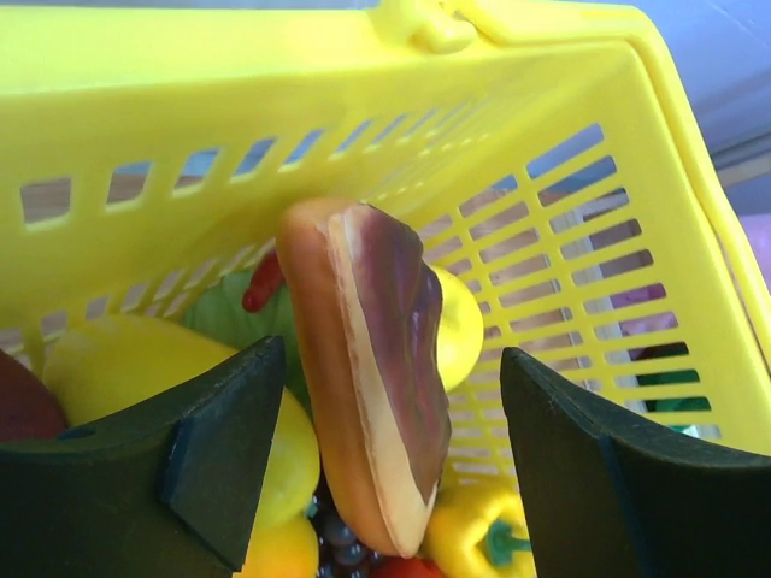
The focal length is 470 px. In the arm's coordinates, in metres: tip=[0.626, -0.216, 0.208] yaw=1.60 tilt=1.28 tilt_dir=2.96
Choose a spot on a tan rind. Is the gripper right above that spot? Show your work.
Tan rind: pixel (334, 349)
Spot straight below the gripper: (377, 355)
Offset right in the image: about -0.016 m
Offset up in the image: about -0.001 m
Image right, in the arm's axes = (cos(yaw), sin(yaw)) = (cos(1.60), sin(1.60)) = (-0.029, 1.000)
Image up, in the arm's axes = (-sin(yaw), cos(yaw)) = (-1.000, -0.029)
Move = offset right * image right + offset up * image up = -0.016 * (-0.029, 1.000) + (-0.001) * (-1.000, -0.029) = (0.001, -0.016) m
New position = tip + move = (0.626, -0.216) + (0.001, -0.016) = (0.627, -0.232) m
Length of the move = sqrt(0.001^2 + (-0.016)^2) = 0.016 m
Lined up (within 0.02 m)? 0.016 < 0.02, so yes
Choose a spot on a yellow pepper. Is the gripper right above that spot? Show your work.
Yellow pepper: pixel (476, 535)
Spot straight below the gripper: (377, 355)
Offset right in the image: about 0.147 m
Offset up in the image: about -0.075 m
Image right, in the arm's axes = (cos(yaw), sin(yaw)) = (cos(1.60), sin(1.60)) = (-0.029, 1.000)
Image up, in the arm's axes = (-sin(yaw), cos(yaw)) = (-1.000, -0.029)
Move = offset right * image right + offset up * image up = 0.147 * (-0.029, 1.000) + (-0.075) * (-1.000, -0.029) = (0.071, 0.149) m
New position = tip + move = (0.626, -0.216) + (0.071, 0.149) = (0.697, -0.067) m
Length of the move = sqrt(0.071^2 + 0.149^2) = 0.165 m
Lined up (within 0.02 m)? 0.165 >= 0.02, so no
